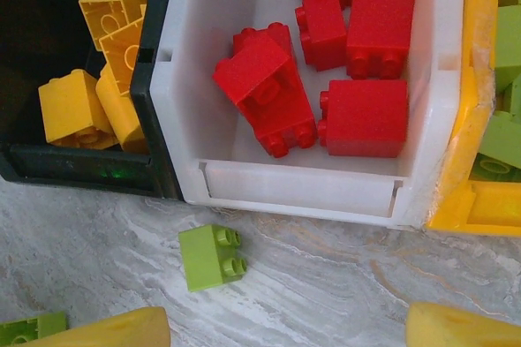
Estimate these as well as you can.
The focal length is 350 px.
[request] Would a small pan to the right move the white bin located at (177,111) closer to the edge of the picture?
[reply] Yes
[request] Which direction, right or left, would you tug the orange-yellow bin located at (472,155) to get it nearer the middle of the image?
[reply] Left
